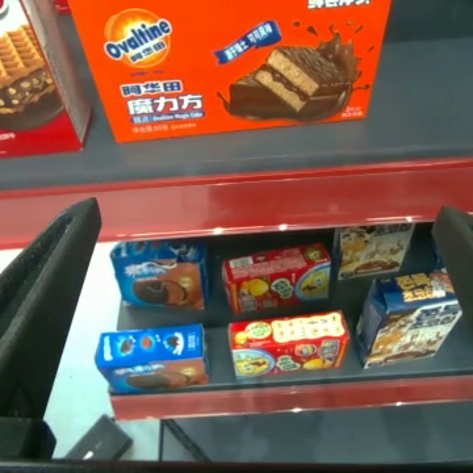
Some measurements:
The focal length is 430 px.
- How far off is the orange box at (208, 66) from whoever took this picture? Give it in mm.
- It's about 244mm away.
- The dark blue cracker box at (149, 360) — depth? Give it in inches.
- 19.7in or so.
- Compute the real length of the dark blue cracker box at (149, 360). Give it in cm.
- 12.7cm end to end.
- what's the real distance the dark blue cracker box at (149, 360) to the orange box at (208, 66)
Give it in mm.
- I get 359mm.
